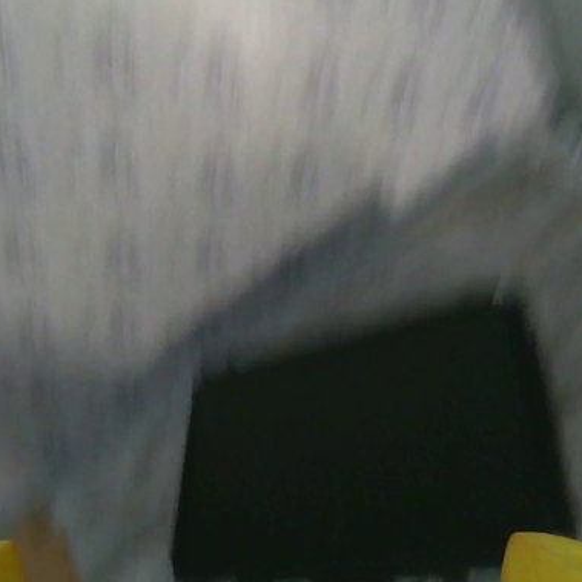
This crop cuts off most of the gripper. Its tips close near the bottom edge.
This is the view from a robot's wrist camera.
How far left/right must the TCP travel to sit in line with the black case at (370, 438)?
right by 8.1cm
Robot self-check: advance 48cm in gripper direction; still short of the black case at (370, 438)? Write 1 for yes and 0 for no.
0
